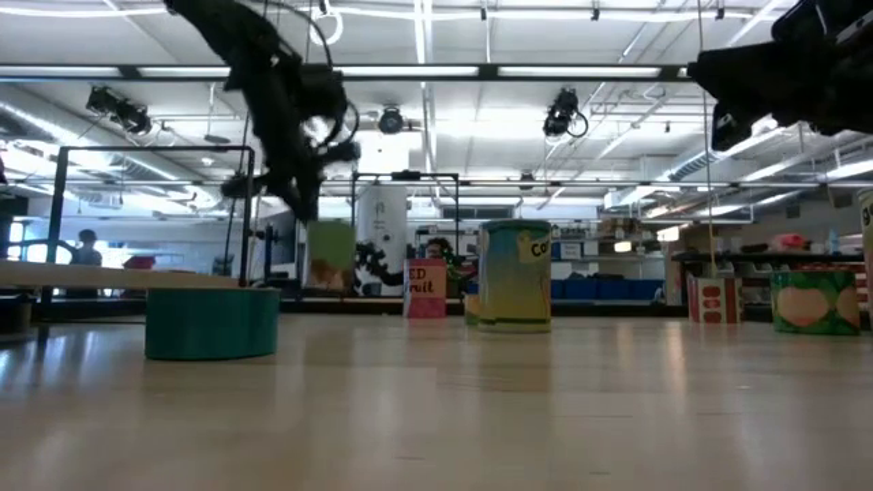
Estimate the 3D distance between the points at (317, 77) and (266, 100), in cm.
8.3
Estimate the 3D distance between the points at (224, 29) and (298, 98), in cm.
11.2
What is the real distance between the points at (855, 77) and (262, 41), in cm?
57.5
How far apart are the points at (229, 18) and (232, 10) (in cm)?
1.2
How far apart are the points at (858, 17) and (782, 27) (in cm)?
8.7
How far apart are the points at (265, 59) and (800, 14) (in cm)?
56.6
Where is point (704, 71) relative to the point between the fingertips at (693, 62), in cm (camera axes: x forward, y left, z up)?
0.6, -1.3, -0.6
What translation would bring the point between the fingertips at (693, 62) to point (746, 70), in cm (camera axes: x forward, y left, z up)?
-2.3, -3.1, -1.6
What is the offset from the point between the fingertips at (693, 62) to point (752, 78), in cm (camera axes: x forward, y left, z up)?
-2.4, -3.4, -2.3
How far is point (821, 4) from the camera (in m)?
0.375
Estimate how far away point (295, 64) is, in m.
0.574
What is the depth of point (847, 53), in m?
0.338
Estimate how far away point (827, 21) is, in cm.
37.2
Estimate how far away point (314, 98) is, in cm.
59.5
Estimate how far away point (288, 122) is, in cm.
55.4
